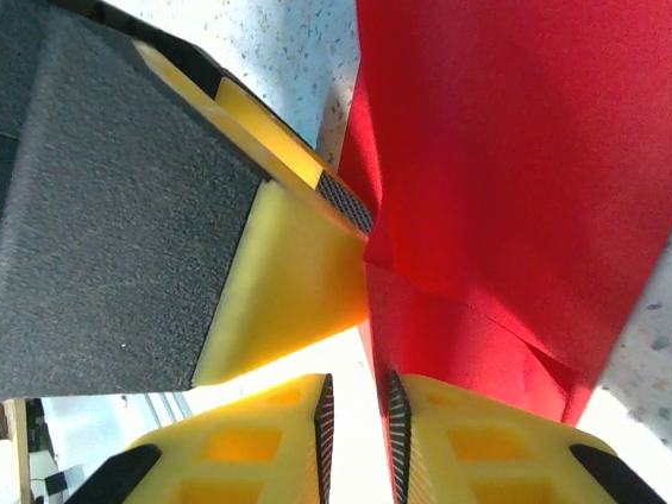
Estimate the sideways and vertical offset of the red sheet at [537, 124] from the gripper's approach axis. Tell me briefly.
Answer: You'd move 3.8 cm to the right and 4.7 cm up.
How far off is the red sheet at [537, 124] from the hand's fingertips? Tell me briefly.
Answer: Distance from the fingertips to the red sheet: 6.8 cm.
